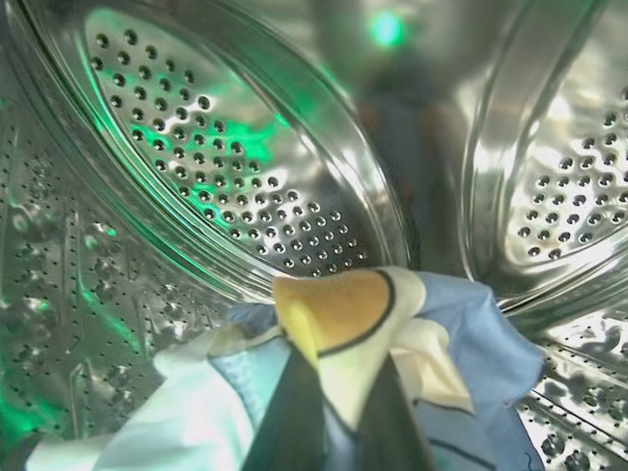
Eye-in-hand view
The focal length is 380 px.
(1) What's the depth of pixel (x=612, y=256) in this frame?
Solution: 10.6 in.
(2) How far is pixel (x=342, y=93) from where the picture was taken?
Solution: 10.3 in.
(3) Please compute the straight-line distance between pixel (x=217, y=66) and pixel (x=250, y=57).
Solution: 1.1 in.
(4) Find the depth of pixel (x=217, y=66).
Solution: 11.2 in.
